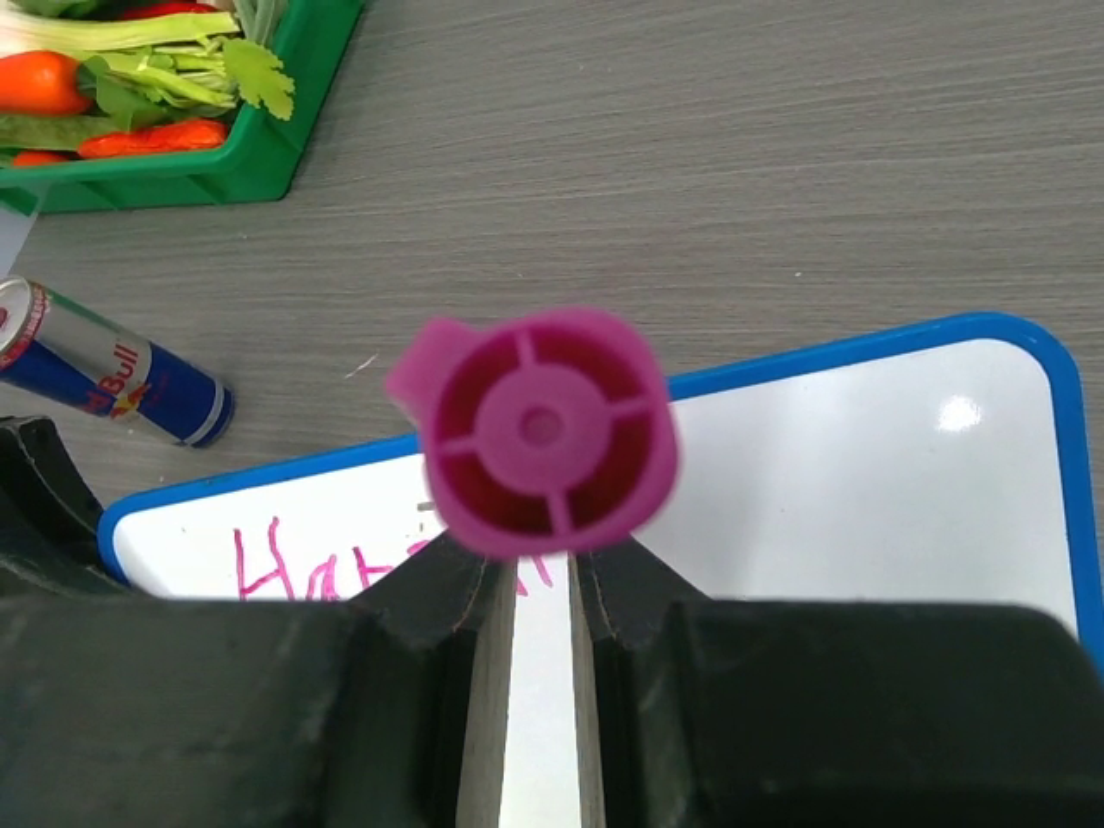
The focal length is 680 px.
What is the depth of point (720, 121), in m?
0.379
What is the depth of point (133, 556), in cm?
23.4
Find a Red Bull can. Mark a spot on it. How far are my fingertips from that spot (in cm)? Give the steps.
Where the fingertips would meet: pixel (541, 495), depth ≈ 14.9 cm
Red Bull can: pixel (62, 352), depth ≈ 33.8 cm
Ahead = object depth − fingertip depth = 33.8 − 14.9 = 18.9 cm
Right of the fingertips ≈ -24.6 cm
Down from the fingertips ≈ -4.9 cm
Straight-line distance = √(ahead² + right² + down²) = √(18.9² + (-24.6)² + (-4.9)²) = 31.4 cm
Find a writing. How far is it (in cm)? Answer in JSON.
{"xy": [323, 577], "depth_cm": 21.6}
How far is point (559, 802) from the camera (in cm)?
22.1
